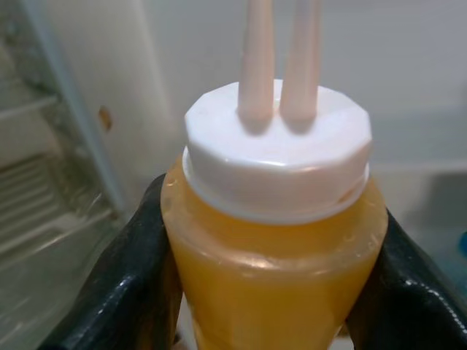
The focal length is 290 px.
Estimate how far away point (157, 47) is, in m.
0.221
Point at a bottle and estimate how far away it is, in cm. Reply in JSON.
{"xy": [274, 215], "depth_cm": 5.5}
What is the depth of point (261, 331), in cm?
6.2
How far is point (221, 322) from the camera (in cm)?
6.4
